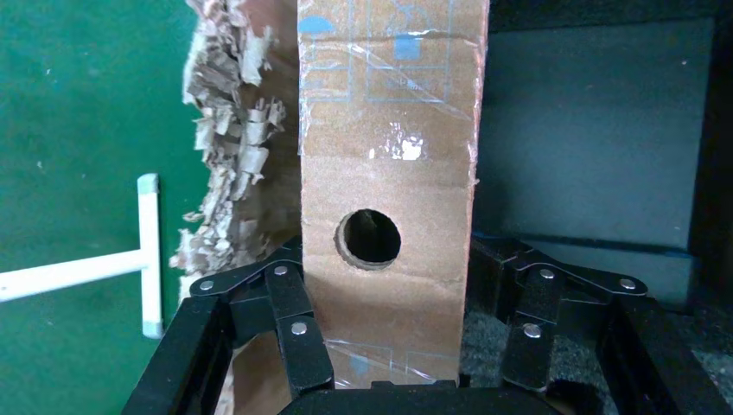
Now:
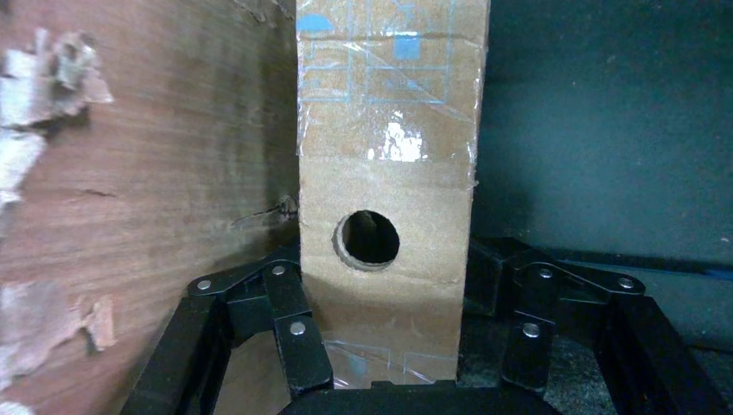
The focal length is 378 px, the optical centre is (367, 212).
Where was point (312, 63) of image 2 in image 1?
moved
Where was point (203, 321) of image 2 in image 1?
on the gripper
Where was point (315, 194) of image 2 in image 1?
moved
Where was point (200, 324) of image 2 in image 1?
on the gripper
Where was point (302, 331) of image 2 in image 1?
on the gripper
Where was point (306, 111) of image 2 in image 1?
moved
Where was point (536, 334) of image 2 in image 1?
on the gripper
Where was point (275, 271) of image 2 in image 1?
on the gripper
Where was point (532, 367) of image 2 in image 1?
on the gripper
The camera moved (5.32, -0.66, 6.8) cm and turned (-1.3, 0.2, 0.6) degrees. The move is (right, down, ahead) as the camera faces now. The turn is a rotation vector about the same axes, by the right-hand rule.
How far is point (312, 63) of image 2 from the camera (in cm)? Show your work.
Same point in image 1: it moved, so can't triangulate
Estimated depth ≈ 10.8 cm
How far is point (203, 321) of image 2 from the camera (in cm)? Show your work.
Same point in image 1: it moves with the camera, so can't triangulate
Estimated depth ≈ 10.1 cm
